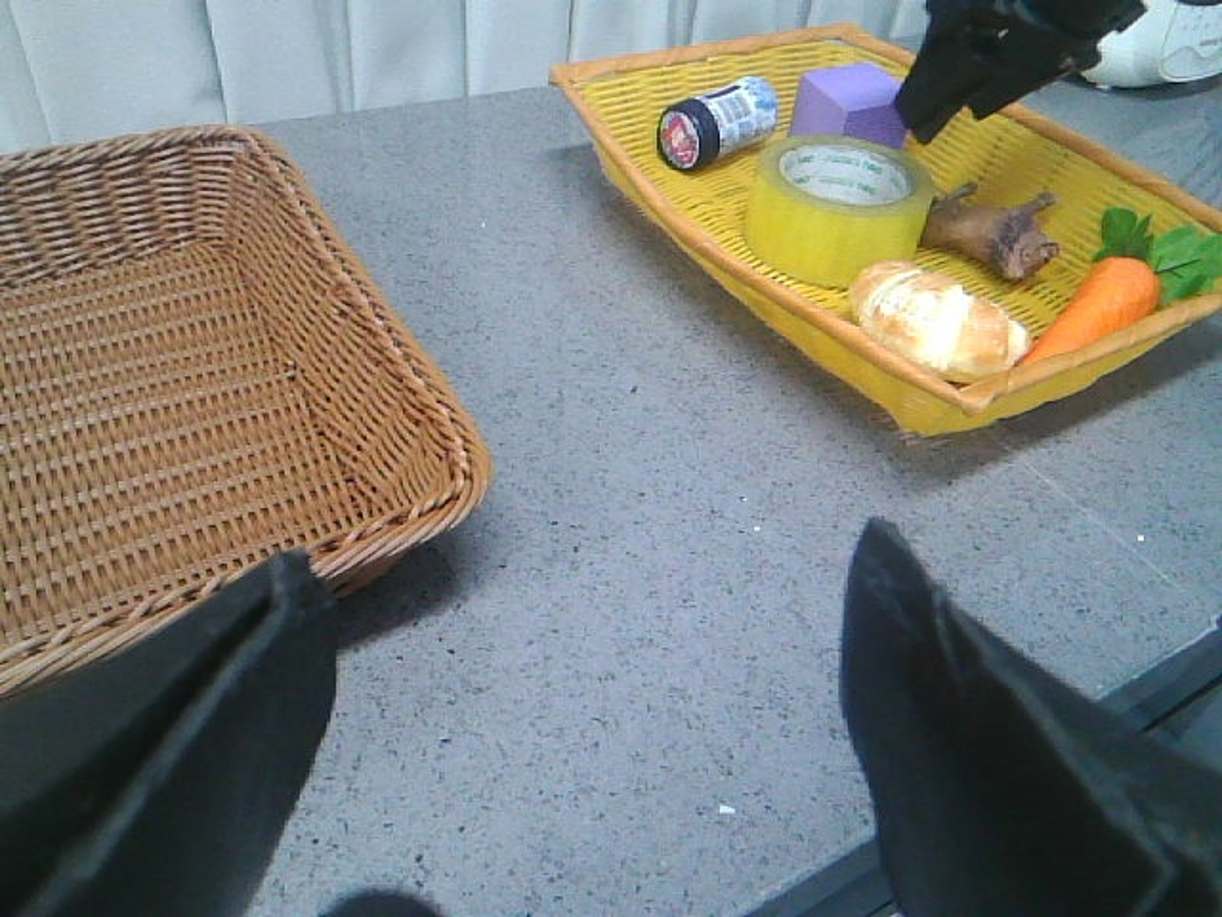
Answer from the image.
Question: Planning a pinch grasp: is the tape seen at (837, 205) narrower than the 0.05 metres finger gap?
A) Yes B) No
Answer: B

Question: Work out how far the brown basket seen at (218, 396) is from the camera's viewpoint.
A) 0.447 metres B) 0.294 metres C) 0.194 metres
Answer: A

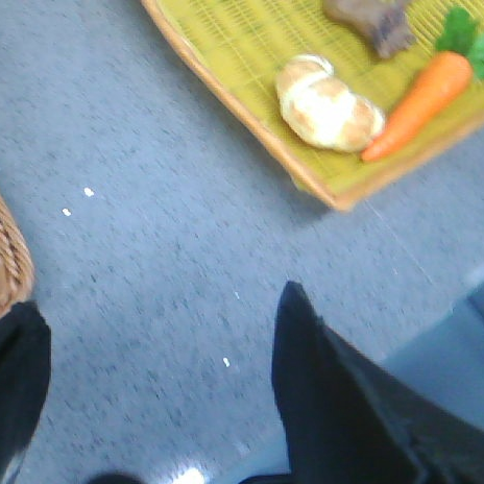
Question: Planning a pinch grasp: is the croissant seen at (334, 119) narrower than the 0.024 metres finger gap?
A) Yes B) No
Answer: B

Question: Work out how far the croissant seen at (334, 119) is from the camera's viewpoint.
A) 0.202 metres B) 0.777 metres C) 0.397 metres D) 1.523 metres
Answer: C

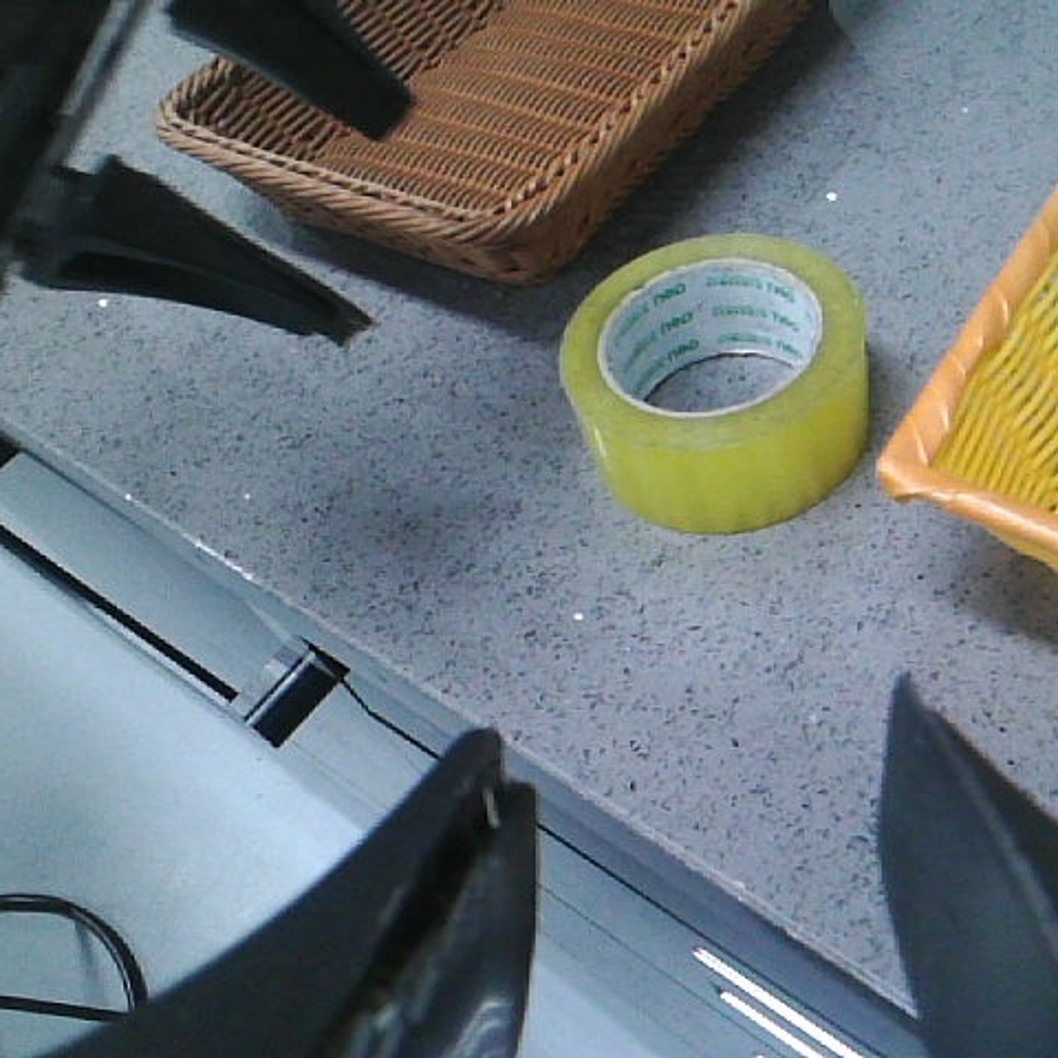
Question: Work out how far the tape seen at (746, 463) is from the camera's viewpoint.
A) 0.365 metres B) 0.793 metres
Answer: A

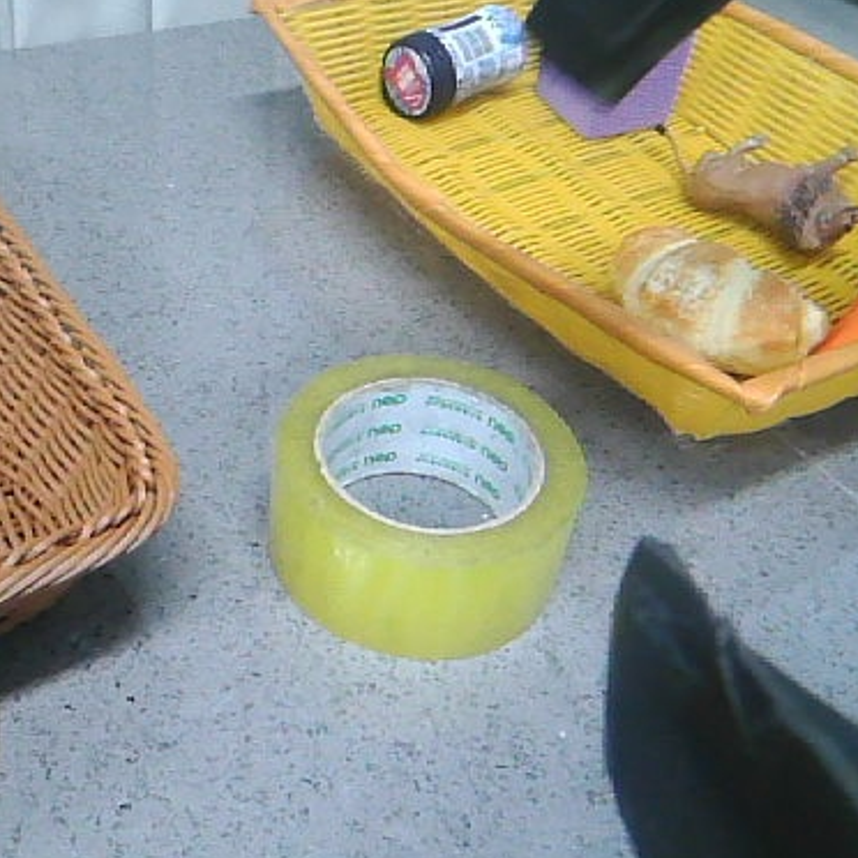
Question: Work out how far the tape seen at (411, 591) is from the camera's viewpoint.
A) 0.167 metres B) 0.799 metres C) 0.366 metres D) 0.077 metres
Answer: C

